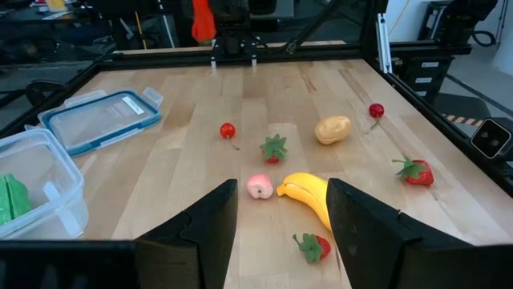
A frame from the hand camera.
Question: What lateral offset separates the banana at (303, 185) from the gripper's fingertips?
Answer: 0.040 m right, roughly.

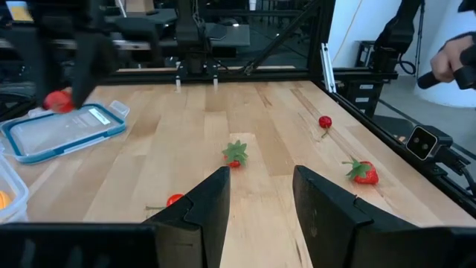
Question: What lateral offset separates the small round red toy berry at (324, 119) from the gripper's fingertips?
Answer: 0.158 m right, roughly.

